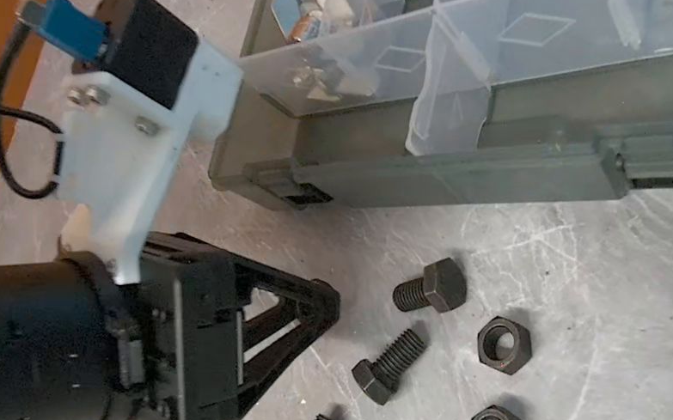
i need the depth for the point at x=190, y=337
20.3 cm
What's the camera's distance to the point at x=174, y=137?
22.1 cm
Depth of the point at x=648, y=155 from the viewer?
18.9 cm
